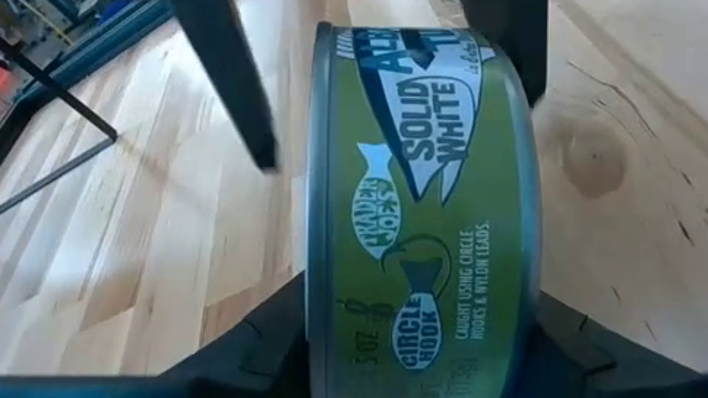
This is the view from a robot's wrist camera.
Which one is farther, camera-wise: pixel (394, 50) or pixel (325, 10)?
I'd go with pixel (325, 10).
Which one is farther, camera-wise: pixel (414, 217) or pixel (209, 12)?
I'd go with pixel (209, 12).
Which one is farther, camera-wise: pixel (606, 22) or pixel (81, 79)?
I'd go with pixel (81, 79).
